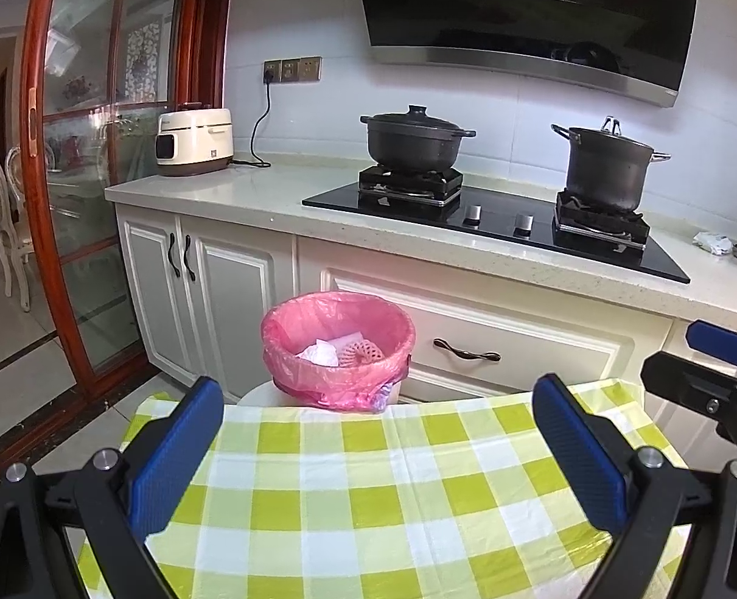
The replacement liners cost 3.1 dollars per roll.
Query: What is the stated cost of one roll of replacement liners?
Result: One roll of replacement liners costs 3.1 dollars.
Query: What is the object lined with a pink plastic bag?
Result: It is a trash bin.
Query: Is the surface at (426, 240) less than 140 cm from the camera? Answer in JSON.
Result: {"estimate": true}
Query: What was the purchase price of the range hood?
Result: Cannot be determined from the photo.
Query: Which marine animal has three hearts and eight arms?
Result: The octopus has three hearts and eight arms.
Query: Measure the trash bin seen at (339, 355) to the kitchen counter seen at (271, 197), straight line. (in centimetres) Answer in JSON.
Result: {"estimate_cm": 40.9}
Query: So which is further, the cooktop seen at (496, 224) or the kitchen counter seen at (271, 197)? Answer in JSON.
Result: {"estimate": "kitchen counter"}
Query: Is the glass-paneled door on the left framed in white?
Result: No, its frame is reddish brown.
